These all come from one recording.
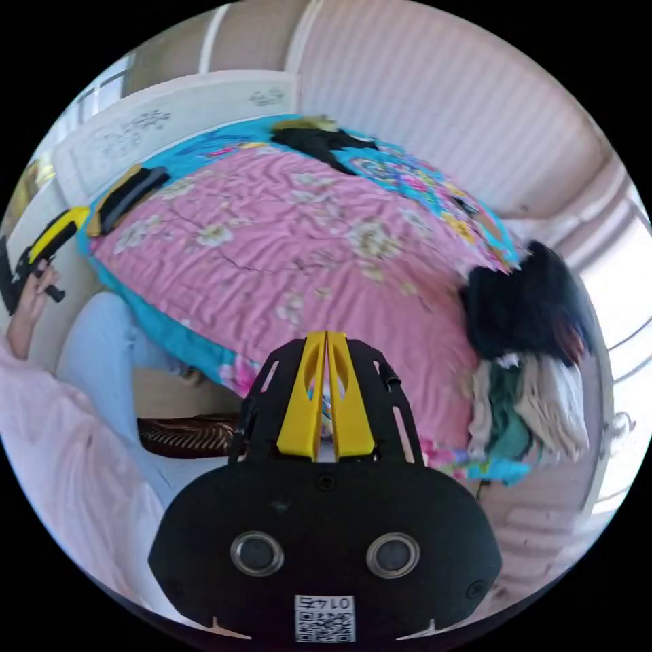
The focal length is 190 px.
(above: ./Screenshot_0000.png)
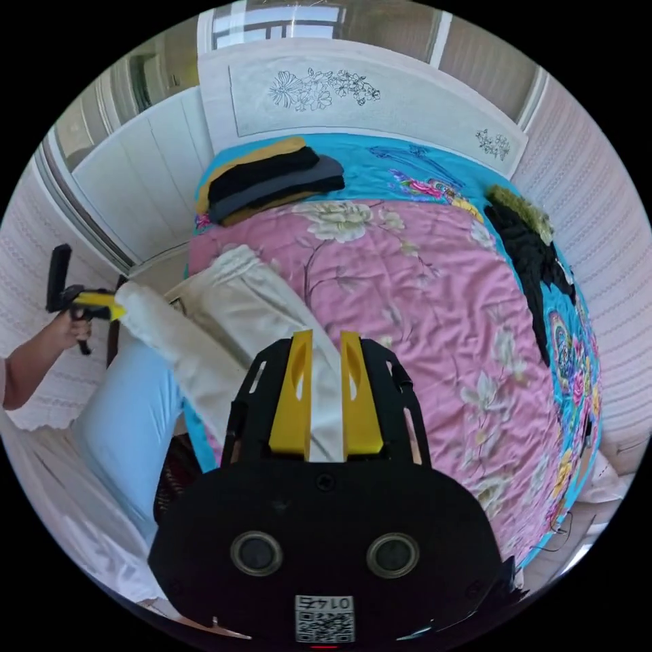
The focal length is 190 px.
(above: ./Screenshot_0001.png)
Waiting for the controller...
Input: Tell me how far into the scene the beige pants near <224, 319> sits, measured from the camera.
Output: 27.1 cm, roughly.
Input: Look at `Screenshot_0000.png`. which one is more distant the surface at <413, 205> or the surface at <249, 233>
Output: The surface at <413, 205>, by depth.
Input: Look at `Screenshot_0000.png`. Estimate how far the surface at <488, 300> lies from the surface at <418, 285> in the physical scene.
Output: Just about 20.1 cm.
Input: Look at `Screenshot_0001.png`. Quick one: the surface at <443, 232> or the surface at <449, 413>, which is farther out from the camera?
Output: The surface at <443, 232> is deeper.
